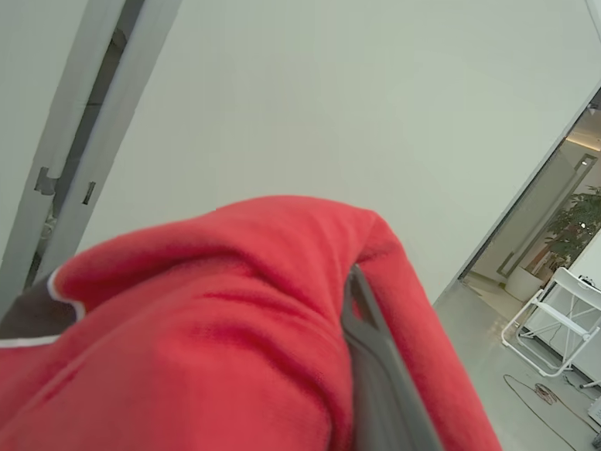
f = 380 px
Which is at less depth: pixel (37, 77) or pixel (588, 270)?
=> pixel (37, 77)
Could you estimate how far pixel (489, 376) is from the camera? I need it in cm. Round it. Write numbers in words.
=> two hundred twenty-five centimetres
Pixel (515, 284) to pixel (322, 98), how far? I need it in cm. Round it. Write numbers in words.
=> four hundred sixty-three centimetres
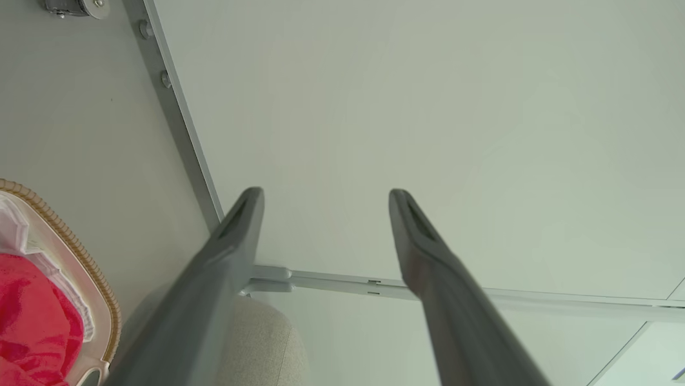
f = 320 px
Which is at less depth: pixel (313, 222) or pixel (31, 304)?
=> pixel (31, 304)
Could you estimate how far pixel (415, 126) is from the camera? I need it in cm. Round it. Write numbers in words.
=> sixty-one centimetres
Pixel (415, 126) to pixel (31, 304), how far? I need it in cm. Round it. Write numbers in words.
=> sixty-two centimetres
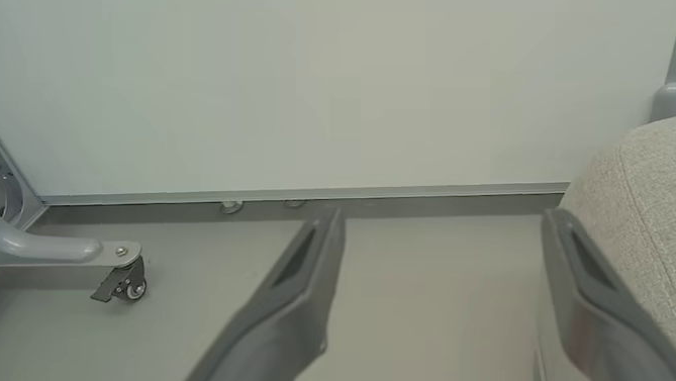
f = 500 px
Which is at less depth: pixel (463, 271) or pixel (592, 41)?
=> pixel (592, 41)
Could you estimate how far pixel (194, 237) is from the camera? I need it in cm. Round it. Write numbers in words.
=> eighty-six centimetres
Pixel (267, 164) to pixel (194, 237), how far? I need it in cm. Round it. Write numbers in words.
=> twenty centimetres
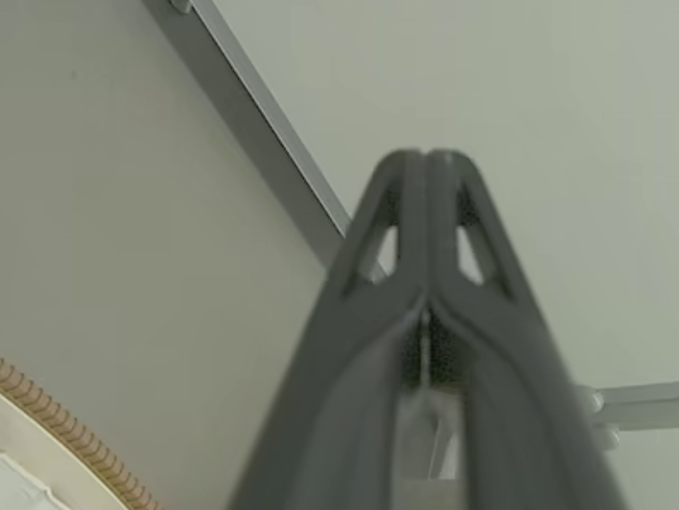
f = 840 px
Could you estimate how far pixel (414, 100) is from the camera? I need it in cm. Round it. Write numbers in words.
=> seventy-one centimetres
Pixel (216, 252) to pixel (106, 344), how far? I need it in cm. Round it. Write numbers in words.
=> fifteen centimetres
